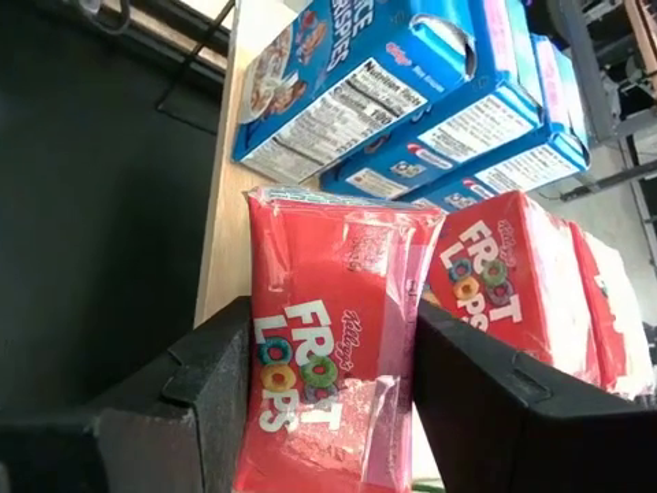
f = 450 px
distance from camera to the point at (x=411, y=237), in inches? Roughly 3.6in
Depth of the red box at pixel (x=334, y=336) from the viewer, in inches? Roughly 3.5in
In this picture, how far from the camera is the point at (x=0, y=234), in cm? Roughly 28.0cm
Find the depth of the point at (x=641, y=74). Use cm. Roughly 305.0cm
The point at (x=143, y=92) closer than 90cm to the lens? Yes
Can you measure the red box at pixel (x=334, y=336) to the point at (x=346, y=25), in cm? Roughly 15.7cm
